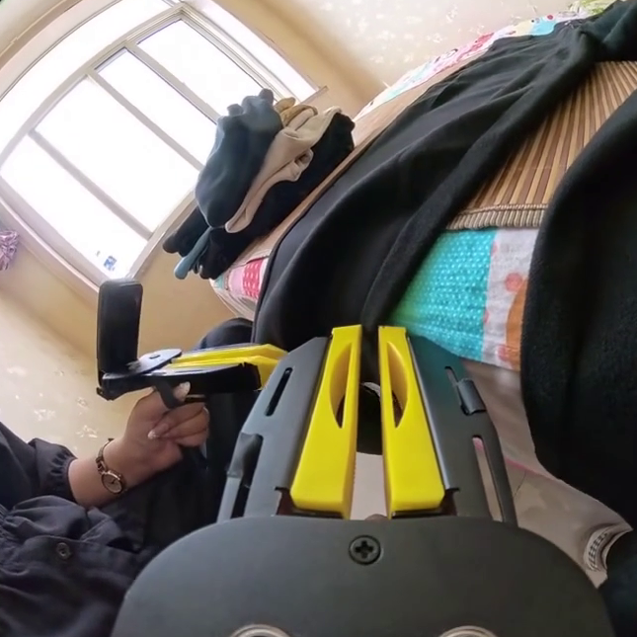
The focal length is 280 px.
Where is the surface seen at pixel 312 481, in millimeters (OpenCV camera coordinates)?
(-3, 40, 61)

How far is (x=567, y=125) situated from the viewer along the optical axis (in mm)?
118

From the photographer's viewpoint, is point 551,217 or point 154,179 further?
point 154,179

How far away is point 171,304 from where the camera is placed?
1613 mm

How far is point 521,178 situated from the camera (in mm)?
119

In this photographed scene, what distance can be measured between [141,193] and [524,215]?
2.075m

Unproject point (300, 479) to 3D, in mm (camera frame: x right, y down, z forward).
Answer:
(-6, 40, 62)

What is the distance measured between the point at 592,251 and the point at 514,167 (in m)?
0.090

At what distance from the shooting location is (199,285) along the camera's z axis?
5.498 ft

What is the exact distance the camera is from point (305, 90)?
1.731 metres

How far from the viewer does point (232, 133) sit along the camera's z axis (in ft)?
1.531

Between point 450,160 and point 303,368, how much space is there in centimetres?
16.3

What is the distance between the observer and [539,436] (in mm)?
102

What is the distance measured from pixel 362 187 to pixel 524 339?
143 mm

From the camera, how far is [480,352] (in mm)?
124

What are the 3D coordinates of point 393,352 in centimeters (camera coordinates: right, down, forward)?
(2.9, 1.3, 10.4)

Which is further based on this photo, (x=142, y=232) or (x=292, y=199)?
(x=142, y=232)

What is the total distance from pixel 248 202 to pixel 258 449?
60.7 centimetres

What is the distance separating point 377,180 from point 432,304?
3.72 inches

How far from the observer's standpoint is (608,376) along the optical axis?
64 mm

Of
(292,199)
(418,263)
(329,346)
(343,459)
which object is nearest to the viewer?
(343,459)

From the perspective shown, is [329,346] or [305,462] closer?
[305,462]

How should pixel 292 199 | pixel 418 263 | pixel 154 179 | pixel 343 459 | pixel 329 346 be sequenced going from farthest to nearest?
pixel 154 179, pixel 292 199, pixel 418 263, pixel 329 346, pixel 343 459
